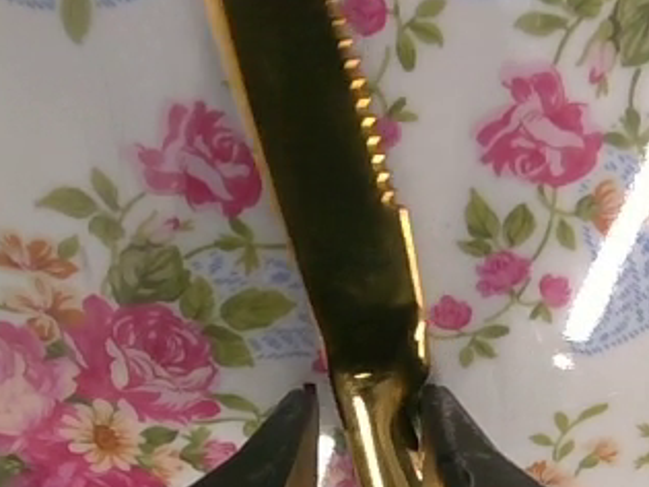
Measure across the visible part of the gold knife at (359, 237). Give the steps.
Real span ~ 1.9 cm
Endpoints: (297, 257), (409, 222)
Apparent span = sqrt((409 - 297)**2 + (257 - 222)**2) = 117 px
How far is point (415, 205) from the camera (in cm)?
13.1
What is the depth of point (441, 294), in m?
0.140
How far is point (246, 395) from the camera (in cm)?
15.1
